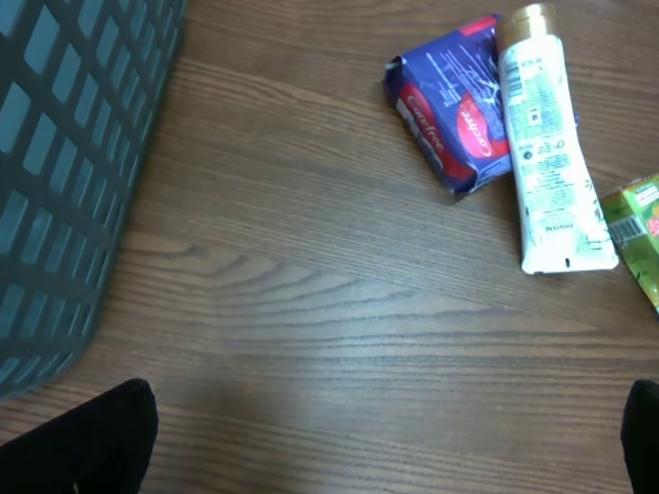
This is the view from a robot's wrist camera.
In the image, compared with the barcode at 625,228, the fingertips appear lower.
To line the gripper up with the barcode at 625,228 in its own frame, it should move 21.3cm to the right and 8.4cm down.
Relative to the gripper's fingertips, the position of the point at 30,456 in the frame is lower.
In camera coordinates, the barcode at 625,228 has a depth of 38.9cm.
